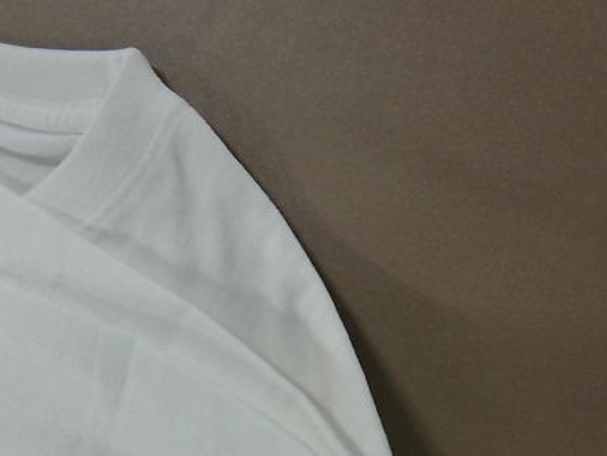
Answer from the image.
distance between the spot at pixel (x=328, y=92) and the spot at pixel (x=227, y=212) (centimetres): 4.8
farther from lens, the spot at pixel (x=399, y=279) or the spot at pixel (x=144, y=30): spot at pixel (x=144, y=30)
Euclidean the spot at pixel (x=144, y=30)–the spot at pixel (x=550, y=440) (centimetres): 17.8
